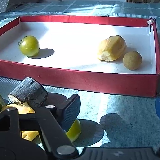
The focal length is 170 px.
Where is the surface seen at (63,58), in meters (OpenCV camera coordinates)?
(-0.028, -0.035, 0.291)

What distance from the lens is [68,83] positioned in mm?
221

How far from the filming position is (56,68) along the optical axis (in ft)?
0.688

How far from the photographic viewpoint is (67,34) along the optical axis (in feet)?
1.174

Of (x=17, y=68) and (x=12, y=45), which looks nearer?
(x=17, y=68)

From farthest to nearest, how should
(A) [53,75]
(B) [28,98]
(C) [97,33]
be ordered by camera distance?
(C) [97,33] → (A) [53,75] → (B) [28,98]

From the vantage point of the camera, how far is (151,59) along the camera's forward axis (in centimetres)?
26.1

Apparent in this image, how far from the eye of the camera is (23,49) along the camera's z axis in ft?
0.942

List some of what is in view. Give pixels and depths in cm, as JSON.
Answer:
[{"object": "small round fruit", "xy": [132, 60], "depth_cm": 23.6}, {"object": "peeled fruit", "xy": [111, 48], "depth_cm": 25.9}, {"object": "tomato", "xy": [29, 45], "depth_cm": 28.3}, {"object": "tray", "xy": [96, 79], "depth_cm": 20.2}]

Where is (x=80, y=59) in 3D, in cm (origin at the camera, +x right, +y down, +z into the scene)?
(0.0, -3.3, 28.5)

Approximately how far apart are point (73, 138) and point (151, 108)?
9.5 centimetres

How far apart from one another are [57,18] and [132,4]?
328 millimetres

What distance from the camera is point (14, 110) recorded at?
0.094 m

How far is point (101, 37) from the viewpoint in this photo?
0.335 metres

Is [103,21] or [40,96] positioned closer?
[40,96]

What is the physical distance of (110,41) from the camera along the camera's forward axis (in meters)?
0.268

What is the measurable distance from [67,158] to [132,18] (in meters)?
0.332

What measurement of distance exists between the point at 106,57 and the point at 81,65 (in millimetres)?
39
